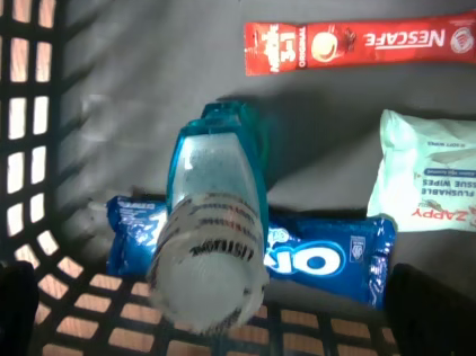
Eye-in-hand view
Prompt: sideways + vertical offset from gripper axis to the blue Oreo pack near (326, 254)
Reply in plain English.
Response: The in-plane displacement from the gripper axis to the blue Oreo pack near (326, 254) amounts to 8.0 cm right and 9.6 cm down.

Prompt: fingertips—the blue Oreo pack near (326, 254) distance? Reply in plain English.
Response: Straight-line range from the fingertips to the blue Oreo pack near (326, 254): 17.3 cm.

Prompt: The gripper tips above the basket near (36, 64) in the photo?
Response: No.

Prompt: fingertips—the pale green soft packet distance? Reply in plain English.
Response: Straight-line range from the fingertips to the pale green soft packet: 22.0 cm.

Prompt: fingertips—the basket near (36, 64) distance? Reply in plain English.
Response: Straight-line range from the fingertips to the basket: 20.1 cm.

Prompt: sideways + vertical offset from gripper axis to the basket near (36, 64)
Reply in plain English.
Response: Aligning the claw with the basket near (36, 64) in gripper coordinates takes 11.0 cm left and 2.0 cm up.

